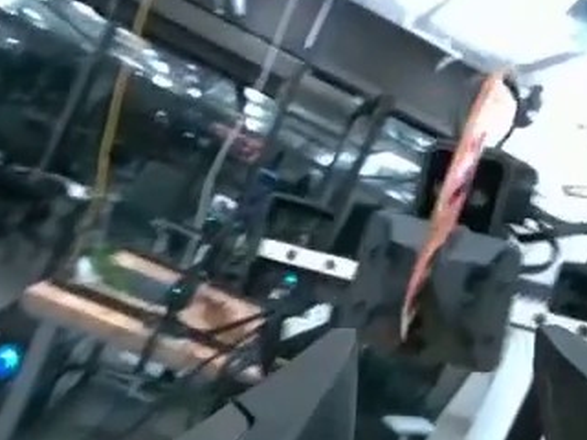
The depth of the point at (512, 8) is 3.45 meters.
The picture puts the point at (193, 299) at a depth of 2.27 meters.
Taking the point at (415, 292) as the reference, the point at (296, 101) is farther away by 4.30 meters.
Relative to the camera, the point at (474, 37) sits at a depth of 3.99 meters.
From the viewpoint of this photo, the point at (4, 182) is 4.41 meters away.
The distance from the camera to the point at (22, 154) comes out to 4.33 meters.
